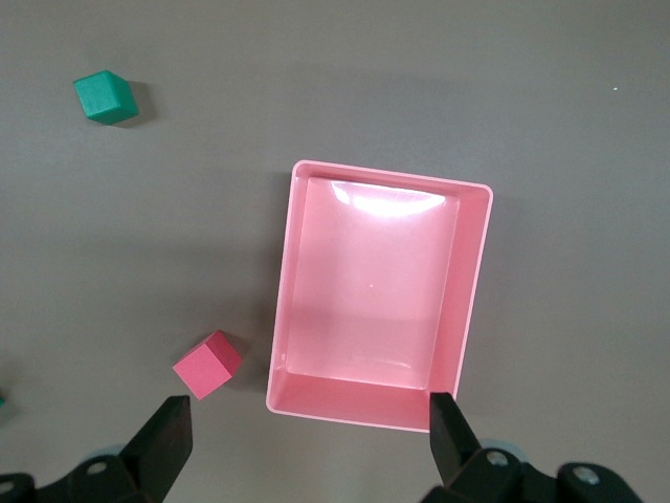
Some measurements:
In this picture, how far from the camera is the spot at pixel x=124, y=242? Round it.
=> I'd say 0.60 m.
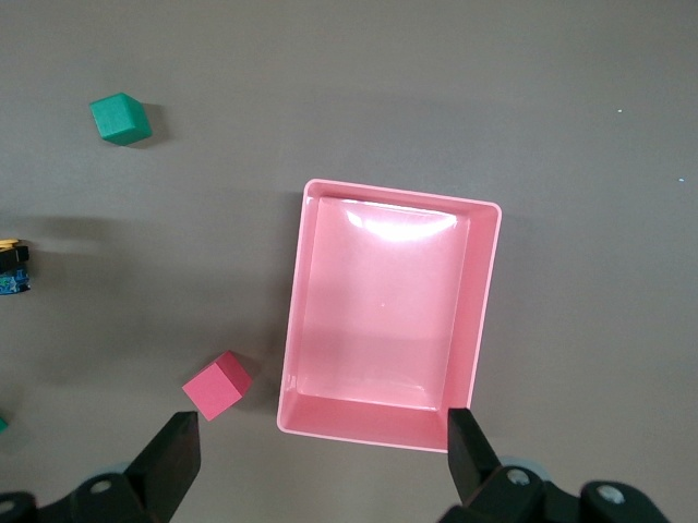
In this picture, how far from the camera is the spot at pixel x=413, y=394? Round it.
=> I'd say 0.63 m.
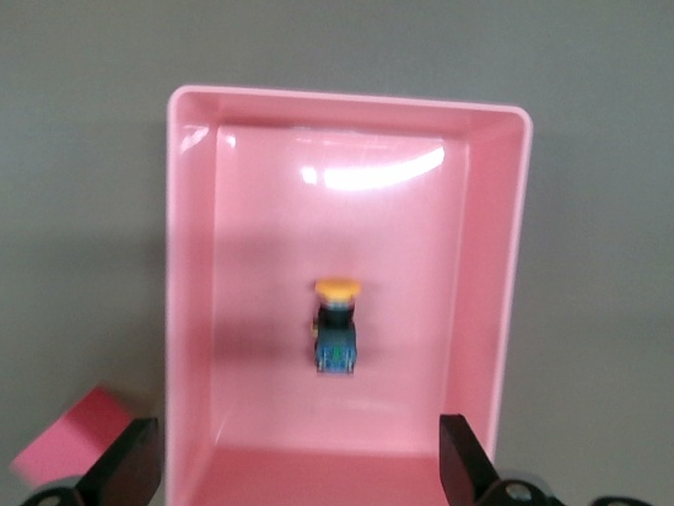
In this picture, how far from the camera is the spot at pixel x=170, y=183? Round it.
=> I'd say 0.32 m.
